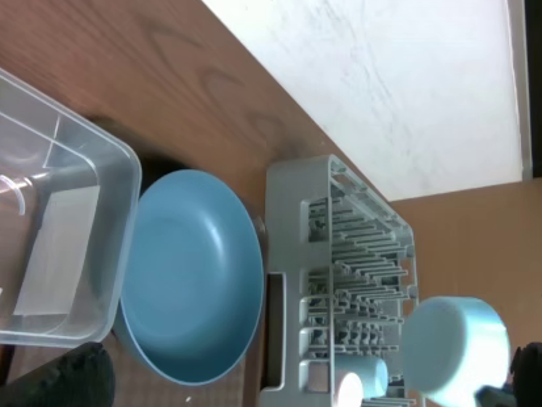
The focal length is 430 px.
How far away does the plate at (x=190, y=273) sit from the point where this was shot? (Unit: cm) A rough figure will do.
It's roughly 47 centimeters from the lens.
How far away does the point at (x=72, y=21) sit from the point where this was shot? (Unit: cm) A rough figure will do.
It's roughly 40 centimeters from the lens.
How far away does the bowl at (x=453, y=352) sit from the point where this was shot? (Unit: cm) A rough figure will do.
It's roughly 38 centimeters from the lens.
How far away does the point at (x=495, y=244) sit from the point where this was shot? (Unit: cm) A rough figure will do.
It's roughly 100 centimeters from the lens.
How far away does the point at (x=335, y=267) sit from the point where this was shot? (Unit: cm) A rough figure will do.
It's roughly 58 centimeters from the lens.
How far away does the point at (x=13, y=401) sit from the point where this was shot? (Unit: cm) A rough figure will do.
It's roughly 7 centimeters from the lens.
